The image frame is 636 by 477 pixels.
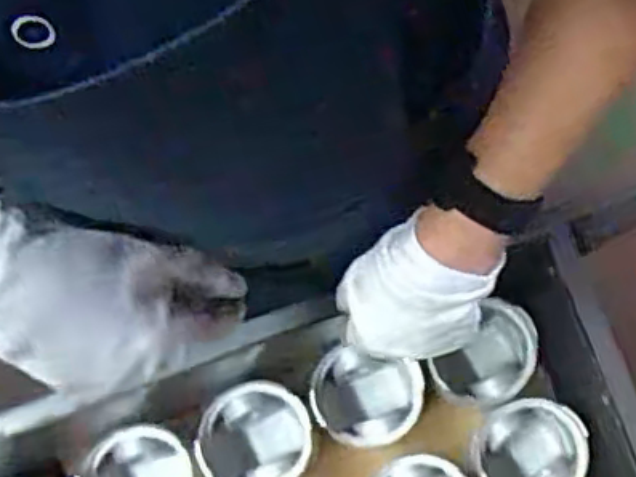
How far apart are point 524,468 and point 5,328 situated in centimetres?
61.6

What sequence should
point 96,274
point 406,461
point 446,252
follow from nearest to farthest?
point 96,274 → point 446,252 → point 406,461

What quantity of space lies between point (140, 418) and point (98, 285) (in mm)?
477

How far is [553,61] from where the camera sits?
0.493 metres

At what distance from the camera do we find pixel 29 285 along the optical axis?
43.3 centimetres

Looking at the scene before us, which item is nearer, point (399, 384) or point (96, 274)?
point (96, 274)

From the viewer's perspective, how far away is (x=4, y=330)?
450mm

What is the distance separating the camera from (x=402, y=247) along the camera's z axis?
1.837 ft

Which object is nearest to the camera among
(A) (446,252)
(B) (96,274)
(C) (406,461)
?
(B) (96,274)

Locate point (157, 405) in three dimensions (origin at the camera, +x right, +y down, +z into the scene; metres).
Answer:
(-0.152, 0.161, 0.906)

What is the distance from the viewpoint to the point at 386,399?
36.81 inches

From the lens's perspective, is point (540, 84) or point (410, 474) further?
point (410, 474)

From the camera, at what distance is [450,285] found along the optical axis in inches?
21.99

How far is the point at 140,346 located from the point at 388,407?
0.501 m

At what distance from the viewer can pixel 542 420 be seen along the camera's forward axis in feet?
3.033

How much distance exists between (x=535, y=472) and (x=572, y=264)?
260 millimetres

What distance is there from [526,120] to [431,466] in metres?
0.467

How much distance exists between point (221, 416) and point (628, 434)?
15.79 inches

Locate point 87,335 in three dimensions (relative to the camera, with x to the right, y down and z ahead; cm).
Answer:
(-10.7, 4.6, 45.0)

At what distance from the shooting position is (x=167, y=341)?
1.587ft

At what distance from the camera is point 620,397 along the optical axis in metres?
0.743

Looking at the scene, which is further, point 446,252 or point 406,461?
point 406,461

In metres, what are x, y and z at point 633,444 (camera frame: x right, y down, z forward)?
(0.259, 0.169, 0.734)
